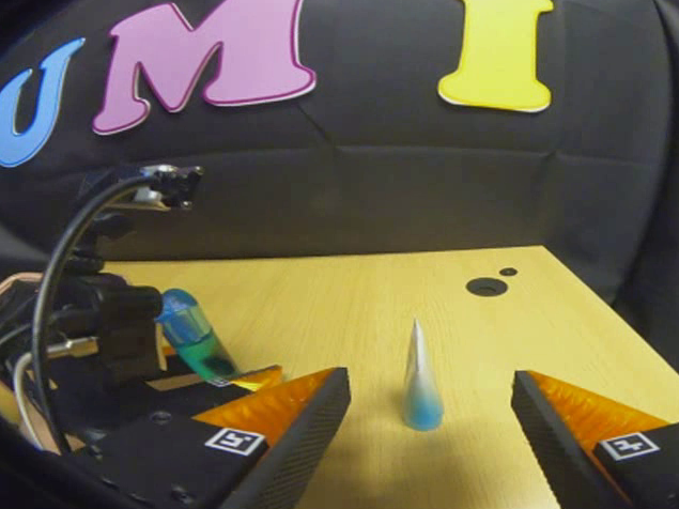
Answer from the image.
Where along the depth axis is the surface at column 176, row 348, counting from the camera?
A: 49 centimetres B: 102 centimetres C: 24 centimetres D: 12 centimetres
C
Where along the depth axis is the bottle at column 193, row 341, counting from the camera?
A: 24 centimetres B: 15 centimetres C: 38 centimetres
A
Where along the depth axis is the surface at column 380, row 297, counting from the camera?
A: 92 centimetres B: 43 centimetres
B
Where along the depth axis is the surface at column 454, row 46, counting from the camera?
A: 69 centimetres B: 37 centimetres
B
